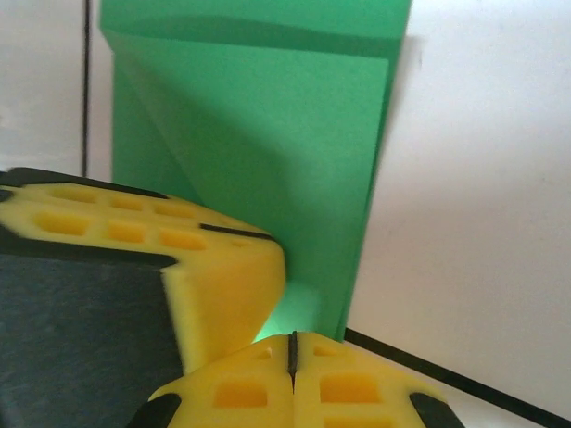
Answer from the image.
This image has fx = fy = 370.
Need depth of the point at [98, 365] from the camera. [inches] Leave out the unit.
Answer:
2.6
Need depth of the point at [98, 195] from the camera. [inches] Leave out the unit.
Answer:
3.7
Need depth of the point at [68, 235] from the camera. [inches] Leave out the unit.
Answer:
2.7
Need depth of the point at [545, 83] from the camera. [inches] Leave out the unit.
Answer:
2.8
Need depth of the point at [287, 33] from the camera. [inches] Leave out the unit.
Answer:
3.7
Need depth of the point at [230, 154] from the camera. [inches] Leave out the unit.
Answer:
4.2
